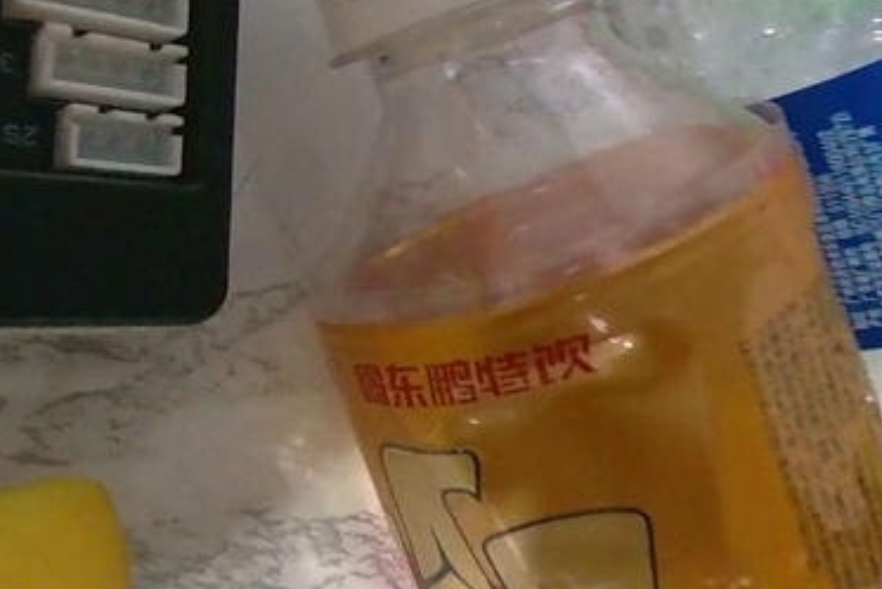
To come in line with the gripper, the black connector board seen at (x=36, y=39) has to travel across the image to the right.
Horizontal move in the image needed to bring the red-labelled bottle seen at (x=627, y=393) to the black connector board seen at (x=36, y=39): left.
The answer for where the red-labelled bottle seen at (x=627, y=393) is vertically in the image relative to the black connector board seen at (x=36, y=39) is down.
